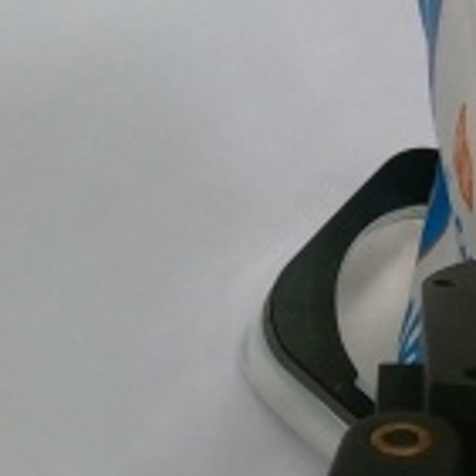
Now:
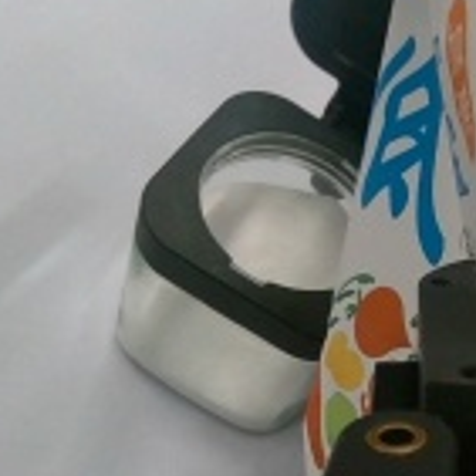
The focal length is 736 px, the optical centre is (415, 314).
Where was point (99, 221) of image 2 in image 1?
[245, 215]
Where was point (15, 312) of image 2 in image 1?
[148, 312]
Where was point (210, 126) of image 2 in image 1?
[367, 192]
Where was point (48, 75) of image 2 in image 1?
[218, 30]
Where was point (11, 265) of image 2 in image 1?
[151, 258]
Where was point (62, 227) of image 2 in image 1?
[206, 219]
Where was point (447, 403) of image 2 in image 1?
on the gripper
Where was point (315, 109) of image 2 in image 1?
out of view
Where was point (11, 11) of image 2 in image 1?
out of view
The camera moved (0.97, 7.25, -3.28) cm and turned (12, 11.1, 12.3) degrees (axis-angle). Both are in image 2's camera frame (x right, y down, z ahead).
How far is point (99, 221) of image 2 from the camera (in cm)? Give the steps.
In image 1: (245, 215)
Lens distortion: small
Corrected for the turn = (245, 215) rotated by (-12, -11.1, -12.3) degrees = (85, 425)
Shift in y = 425 - 221 = 204 px
Pixels from centre = 425 - 314 = 111 px
Depth = (focal length * move down - pixels from centre * move ahead) / shift = (736 * 7.25 - 111 * (-3.28)) / 204 = (5336 - (-364.08)) / 204 = 5700.08 / 204 = 27.9 cm
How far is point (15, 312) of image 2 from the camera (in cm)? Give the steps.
In image 1: (148, 312)
Lens distortion: small
Corrected for the turn = (148, 312) rotated by (-12, -11.1, -12.3) degrees = (-15, 557)
Shift in y = 557 - 312 = 245 px
Pixels from centre = 557 - 314 = 243 px
Depth = (focal length * move down - pixels from centre * move ahead) / shift = (736 * 7.25 - 243 * (-3.28)) / 245 = (5336 - (-797.04)) / 245 = 6133.04 / 245 = 25.0 cm
